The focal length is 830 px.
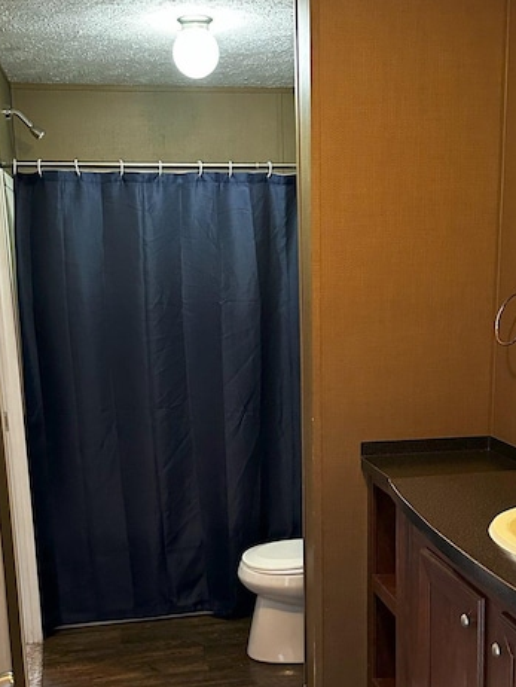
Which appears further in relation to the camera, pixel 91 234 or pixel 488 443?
pixel 91 234

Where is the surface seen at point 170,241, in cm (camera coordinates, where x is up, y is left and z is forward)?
(42, 37, 361)

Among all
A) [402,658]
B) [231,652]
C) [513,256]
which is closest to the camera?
[402,658]

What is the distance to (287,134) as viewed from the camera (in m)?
3.85

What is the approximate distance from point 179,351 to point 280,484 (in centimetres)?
75

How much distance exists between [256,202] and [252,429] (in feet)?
3.17

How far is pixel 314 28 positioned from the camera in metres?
2.56

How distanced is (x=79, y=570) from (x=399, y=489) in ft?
6.26

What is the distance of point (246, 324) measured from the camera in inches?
143

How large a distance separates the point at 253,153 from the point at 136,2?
1192mm

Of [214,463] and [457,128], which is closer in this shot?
[457,128]

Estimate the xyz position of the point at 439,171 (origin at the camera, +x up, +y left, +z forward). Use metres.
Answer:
(0.52, -0.56, 2.67)

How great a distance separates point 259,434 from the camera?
3.69m

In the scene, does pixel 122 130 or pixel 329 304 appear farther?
pixel 122 130

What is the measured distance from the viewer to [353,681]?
271cm

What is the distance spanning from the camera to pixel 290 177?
366cm

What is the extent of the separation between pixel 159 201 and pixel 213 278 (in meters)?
0.38

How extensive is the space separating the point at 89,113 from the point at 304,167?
4.60 feet

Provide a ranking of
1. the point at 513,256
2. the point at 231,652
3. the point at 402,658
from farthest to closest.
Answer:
the point at 231,652 > the point at 513,256 > the point at 402,658

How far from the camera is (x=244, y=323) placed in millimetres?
3633

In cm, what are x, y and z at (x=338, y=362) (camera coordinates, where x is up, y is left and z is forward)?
(-6, -25, 264)

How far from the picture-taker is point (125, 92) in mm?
3731

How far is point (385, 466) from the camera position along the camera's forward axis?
258 centimetres
